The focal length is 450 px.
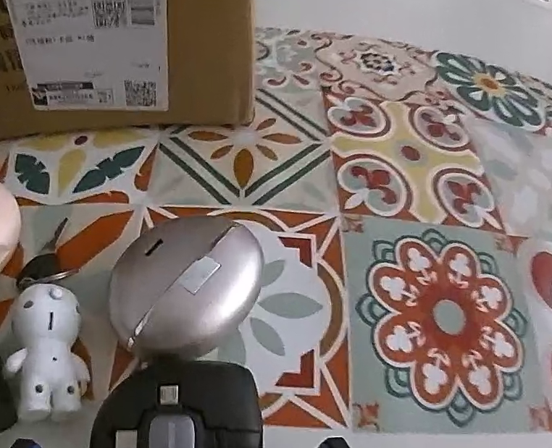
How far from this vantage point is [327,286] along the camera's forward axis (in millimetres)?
184

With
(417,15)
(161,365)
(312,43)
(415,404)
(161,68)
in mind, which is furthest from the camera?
(417,15)

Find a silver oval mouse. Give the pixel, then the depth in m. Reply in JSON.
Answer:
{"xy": [187, 285], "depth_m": 0.145}

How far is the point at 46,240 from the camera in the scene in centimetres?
18.9

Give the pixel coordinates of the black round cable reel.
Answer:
[176,446]

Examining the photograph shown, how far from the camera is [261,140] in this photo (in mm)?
239

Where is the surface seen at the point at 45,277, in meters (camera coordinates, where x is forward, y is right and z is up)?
(0.168, -0.095, -0.020)

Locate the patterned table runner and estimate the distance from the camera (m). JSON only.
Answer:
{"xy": [448, 323], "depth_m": 0.178}

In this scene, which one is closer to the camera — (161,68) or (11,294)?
(11,294)

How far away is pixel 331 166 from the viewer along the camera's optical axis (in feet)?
0.757

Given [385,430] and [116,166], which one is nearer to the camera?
[385,430]

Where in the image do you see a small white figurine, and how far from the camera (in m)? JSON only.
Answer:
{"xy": [46, 354], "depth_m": 0.133}

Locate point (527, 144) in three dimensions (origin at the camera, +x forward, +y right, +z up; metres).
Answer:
(0.270, 0.173, 0.063)

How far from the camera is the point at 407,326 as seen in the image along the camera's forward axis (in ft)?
0.576

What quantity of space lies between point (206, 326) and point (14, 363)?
0.069 m

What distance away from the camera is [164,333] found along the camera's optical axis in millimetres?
140

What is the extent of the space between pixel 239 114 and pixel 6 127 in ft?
0.443

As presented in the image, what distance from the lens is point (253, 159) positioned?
0.229 m

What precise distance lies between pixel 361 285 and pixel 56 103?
0.181m

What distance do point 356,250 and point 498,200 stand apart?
100mm

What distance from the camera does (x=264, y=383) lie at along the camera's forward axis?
155mm
